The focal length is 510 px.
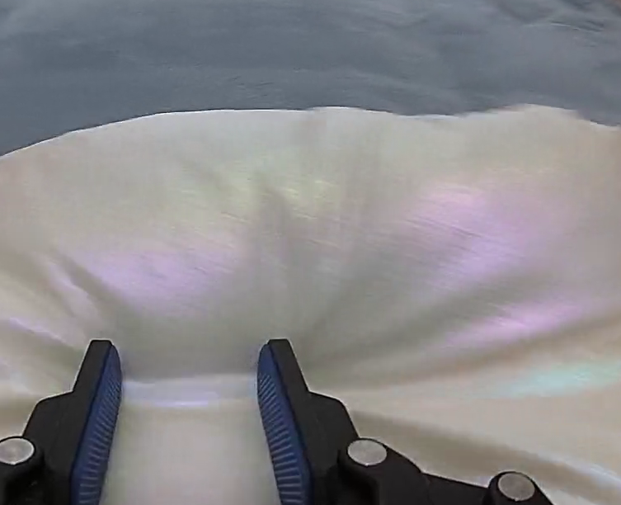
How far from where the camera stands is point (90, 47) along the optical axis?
40.8cm

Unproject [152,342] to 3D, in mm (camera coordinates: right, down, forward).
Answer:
(-39, 23, 123)

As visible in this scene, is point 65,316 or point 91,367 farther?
point 65,316

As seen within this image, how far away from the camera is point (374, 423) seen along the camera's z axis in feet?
0.383

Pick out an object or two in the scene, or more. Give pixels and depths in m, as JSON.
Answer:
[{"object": "cream garment", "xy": [347, 266], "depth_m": 0.139}, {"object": "bed", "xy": [223, 26], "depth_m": 0.441}]

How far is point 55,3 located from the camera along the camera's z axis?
502mm

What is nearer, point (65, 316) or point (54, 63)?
point (65, 316)

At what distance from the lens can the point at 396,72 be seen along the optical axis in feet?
1.309

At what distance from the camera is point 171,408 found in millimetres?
112

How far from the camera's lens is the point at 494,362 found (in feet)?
0.430

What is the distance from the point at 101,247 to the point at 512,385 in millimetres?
119

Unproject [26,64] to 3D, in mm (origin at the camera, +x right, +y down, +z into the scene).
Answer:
(-250, -173, 387)

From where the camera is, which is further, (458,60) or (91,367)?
(458,60)

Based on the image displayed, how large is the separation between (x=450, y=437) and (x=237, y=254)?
0.241ft

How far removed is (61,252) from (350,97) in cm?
27.4

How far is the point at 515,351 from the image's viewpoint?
0.434 feet

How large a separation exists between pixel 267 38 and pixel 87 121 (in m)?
0.188

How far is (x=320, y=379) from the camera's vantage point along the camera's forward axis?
0.419ft
